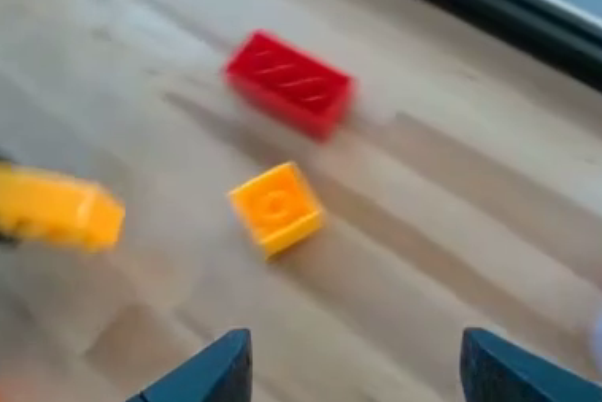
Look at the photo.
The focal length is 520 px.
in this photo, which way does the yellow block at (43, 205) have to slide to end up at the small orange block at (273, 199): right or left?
right
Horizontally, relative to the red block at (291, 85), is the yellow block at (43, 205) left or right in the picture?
left
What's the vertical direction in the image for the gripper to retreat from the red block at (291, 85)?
down
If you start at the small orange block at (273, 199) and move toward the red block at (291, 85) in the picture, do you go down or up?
up
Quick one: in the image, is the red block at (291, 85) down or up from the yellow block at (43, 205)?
up
